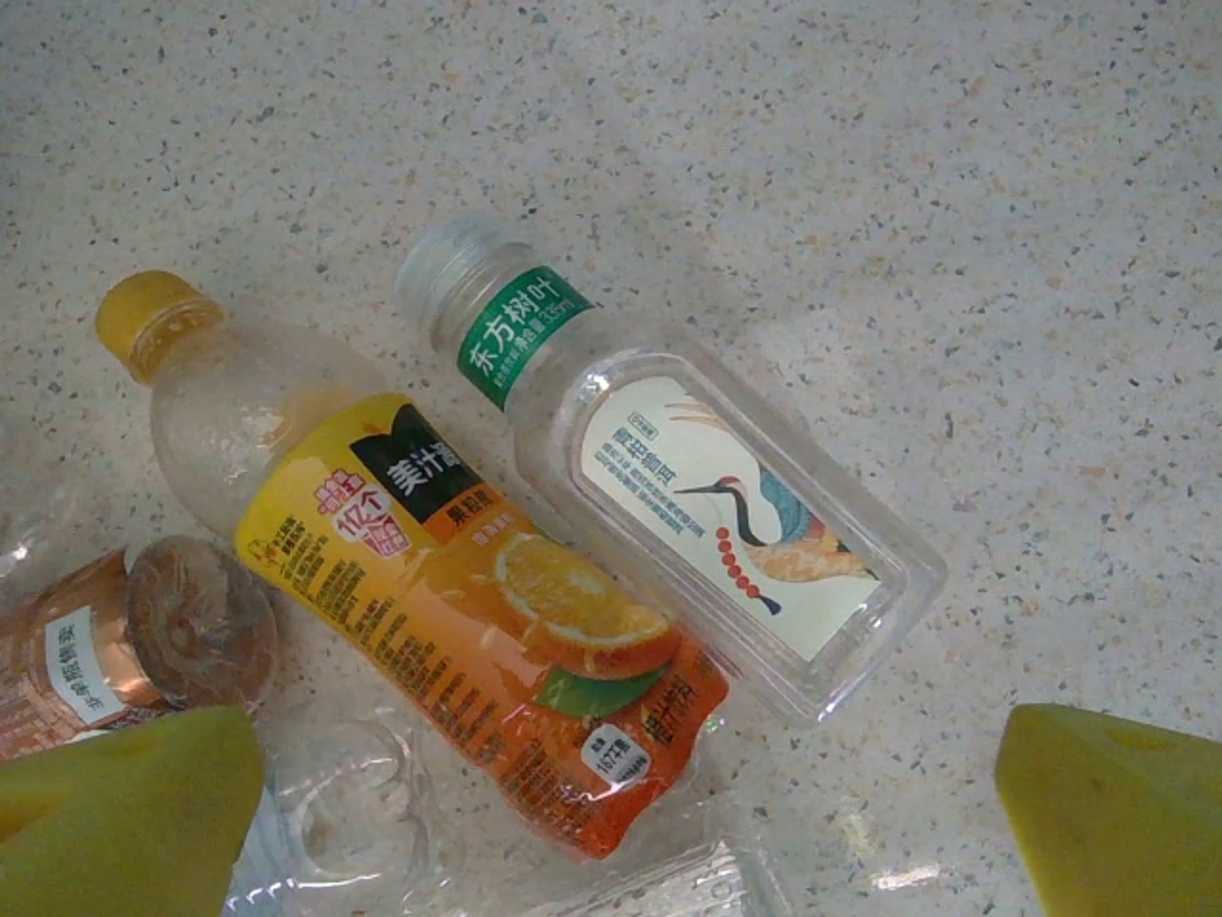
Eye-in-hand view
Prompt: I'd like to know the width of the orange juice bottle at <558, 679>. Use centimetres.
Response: 5cm.

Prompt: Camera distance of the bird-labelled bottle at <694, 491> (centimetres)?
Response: 18cm.

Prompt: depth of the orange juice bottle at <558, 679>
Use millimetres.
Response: 175mm.

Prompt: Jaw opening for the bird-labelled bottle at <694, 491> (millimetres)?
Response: 57mm.

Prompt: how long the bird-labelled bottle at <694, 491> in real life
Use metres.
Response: 0.16m.

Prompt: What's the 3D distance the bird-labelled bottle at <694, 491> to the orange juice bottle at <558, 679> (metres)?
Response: 0.05m.

